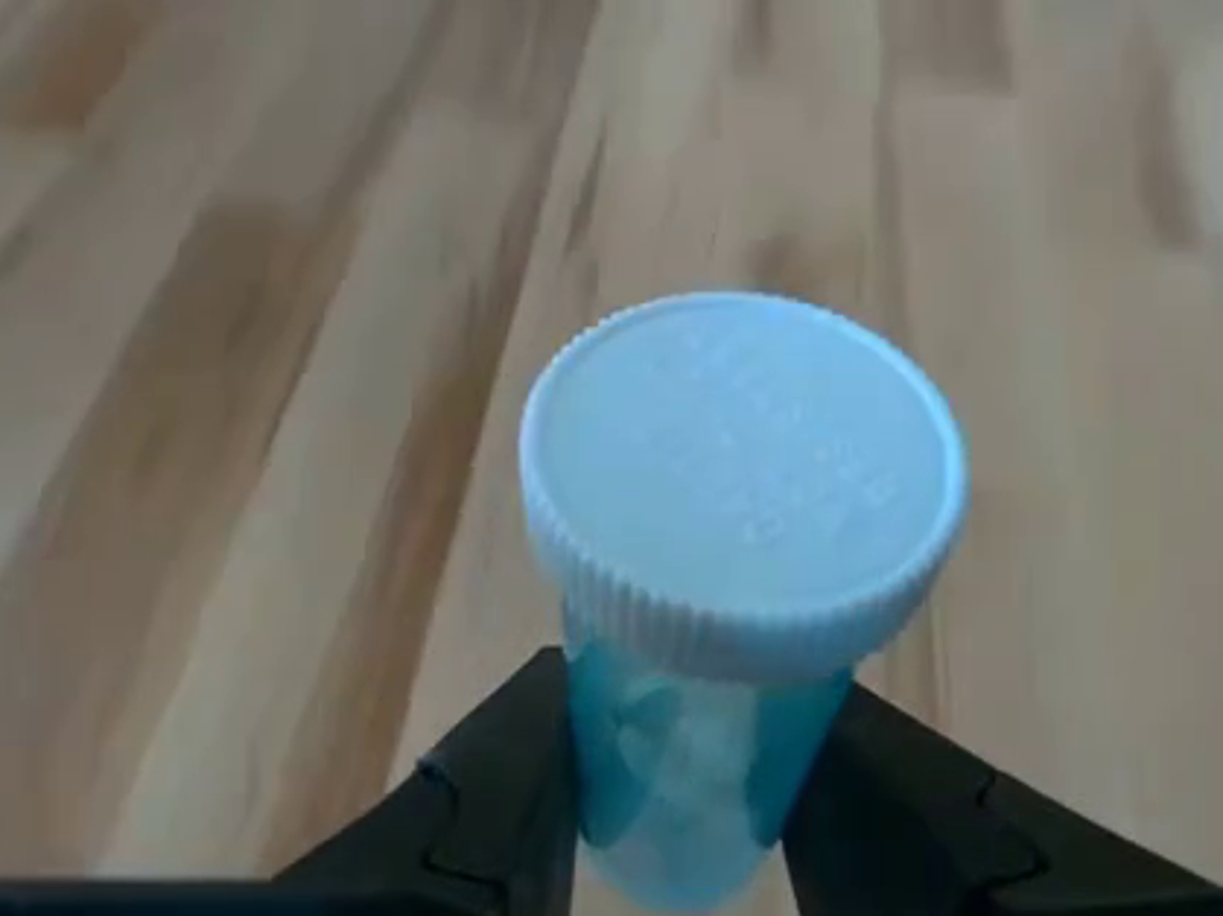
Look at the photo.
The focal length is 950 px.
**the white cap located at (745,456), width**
2.8 cm

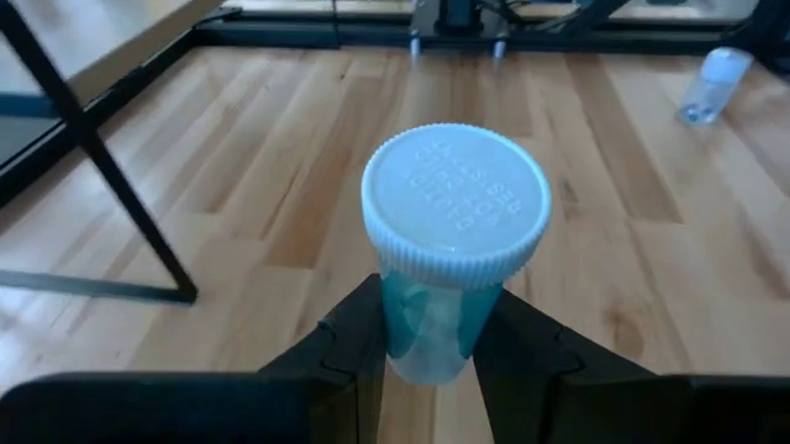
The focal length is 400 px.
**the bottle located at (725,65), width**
3.3 cm

